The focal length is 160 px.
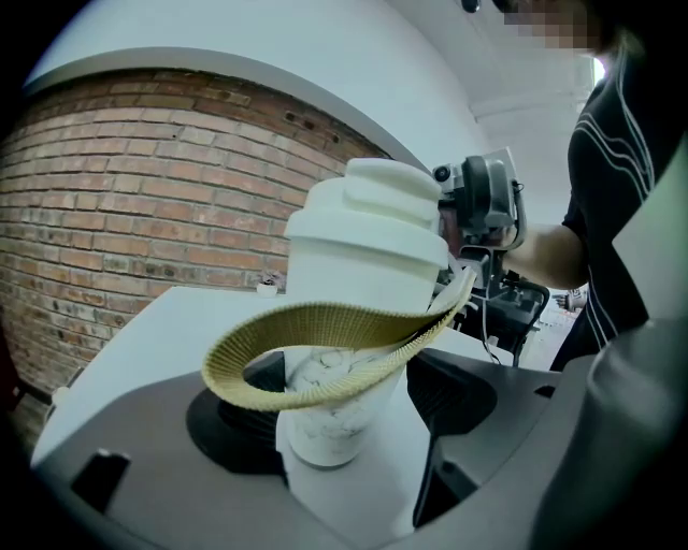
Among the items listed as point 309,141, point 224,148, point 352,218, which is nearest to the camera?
point 352,218

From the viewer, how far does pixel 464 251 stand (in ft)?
0.46

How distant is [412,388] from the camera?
0.07 metres

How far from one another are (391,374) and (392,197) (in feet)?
0.25

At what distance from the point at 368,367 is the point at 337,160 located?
2.233ft

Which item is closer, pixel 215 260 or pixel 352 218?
pixel 352 218

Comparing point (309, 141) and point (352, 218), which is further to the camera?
point (309, 141)

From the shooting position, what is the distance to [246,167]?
39.3cm

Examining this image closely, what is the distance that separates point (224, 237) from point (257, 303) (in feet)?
0.72

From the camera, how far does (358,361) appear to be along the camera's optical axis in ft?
0.20

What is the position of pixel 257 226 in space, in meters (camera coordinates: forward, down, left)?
(0.450, -0.144, 0.268)

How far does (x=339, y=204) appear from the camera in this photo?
0.05 meters

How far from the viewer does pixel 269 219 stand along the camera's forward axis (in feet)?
1.53

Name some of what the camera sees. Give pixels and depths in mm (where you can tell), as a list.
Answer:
- bottle (324, 420): 67 mm
- woven strap (313, 327)
- lid (370, 232): 47 mm

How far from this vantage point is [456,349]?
32.7cm

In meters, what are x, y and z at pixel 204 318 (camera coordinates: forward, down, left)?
(0.252, 0.089, 0.274)

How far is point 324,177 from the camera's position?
53.8cm

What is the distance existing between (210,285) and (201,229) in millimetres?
164
